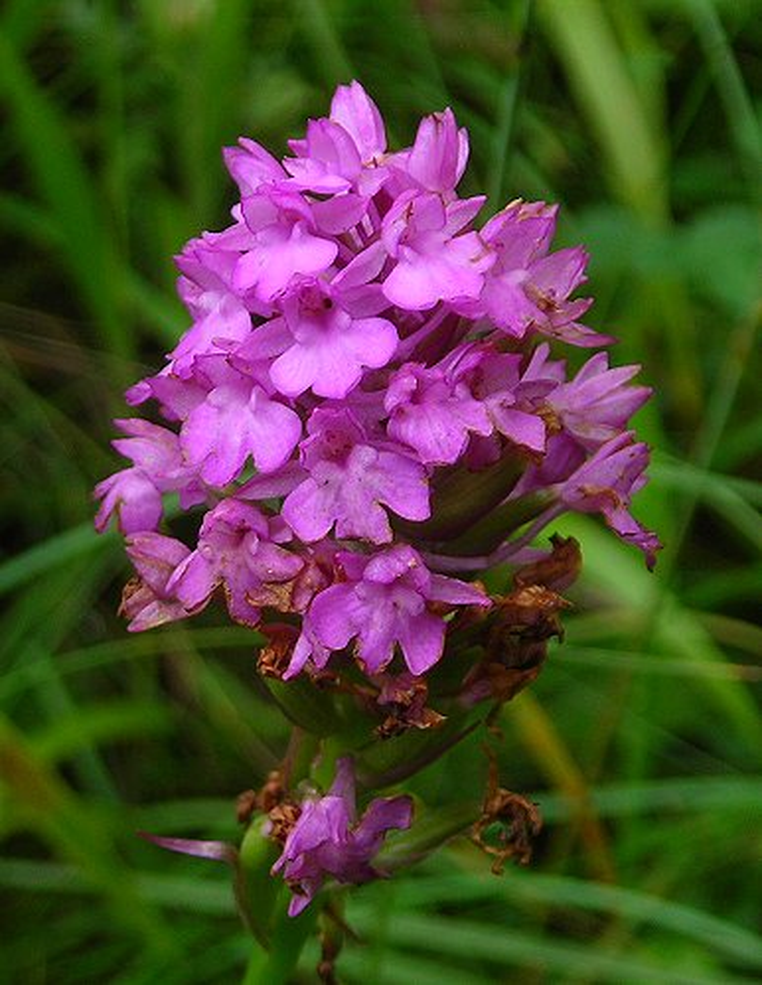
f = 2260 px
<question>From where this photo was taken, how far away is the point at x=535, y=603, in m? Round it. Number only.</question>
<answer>0.17</answer>
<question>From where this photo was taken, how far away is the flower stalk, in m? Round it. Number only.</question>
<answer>0.16</answer>
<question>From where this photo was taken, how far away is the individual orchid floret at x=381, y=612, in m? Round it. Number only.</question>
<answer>0.16</answer>
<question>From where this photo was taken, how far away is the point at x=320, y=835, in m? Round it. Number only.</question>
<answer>0.16</answer>
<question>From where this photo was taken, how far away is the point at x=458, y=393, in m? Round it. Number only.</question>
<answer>0.16</answer>
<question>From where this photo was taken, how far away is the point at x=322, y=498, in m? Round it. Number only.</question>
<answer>0.16</answer>
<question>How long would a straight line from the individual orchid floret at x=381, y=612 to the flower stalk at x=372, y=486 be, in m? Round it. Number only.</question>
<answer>0.01</answer>
